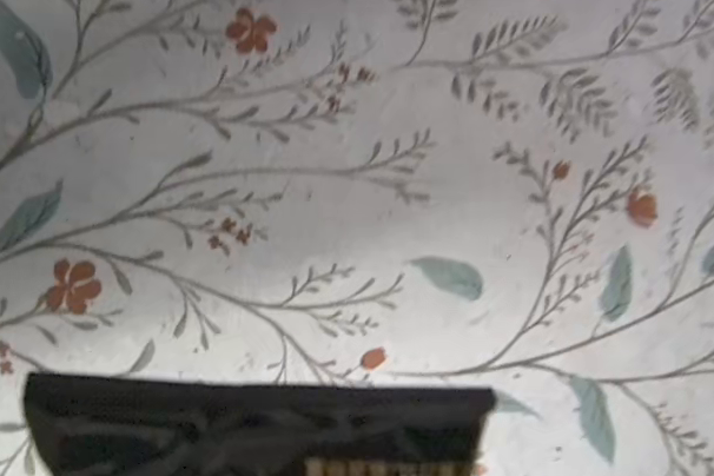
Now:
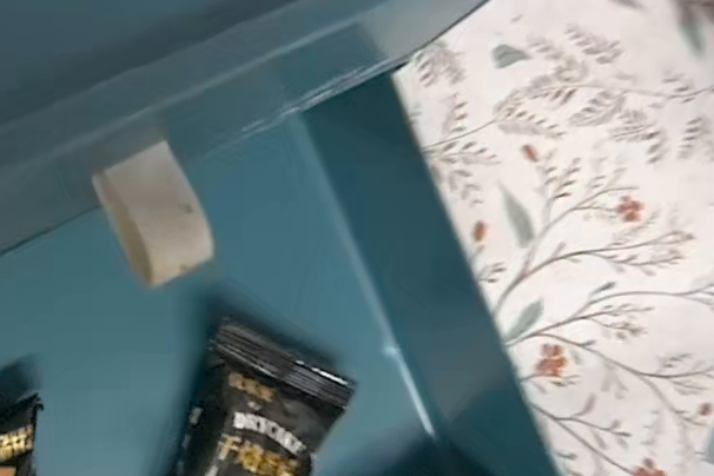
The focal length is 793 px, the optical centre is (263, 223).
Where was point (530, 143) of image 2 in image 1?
out of view
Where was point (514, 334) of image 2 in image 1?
out of view
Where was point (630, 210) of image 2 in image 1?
out of view
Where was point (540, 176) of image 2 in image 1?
out of view
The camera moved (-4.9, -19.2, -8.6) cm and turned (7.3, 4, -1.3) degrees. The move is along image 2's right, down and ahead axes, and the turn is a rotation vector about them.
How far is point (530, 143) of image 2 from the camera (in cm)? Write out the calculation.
Same point in image 1: out of view, so can't triangulate
Estimated depth ≈ 39.5 cm
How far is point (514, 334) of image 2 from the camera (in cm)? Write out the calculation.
Same point in image 1: out of view, so can't triangulate
Estimated depth ≈ 37.5 cm
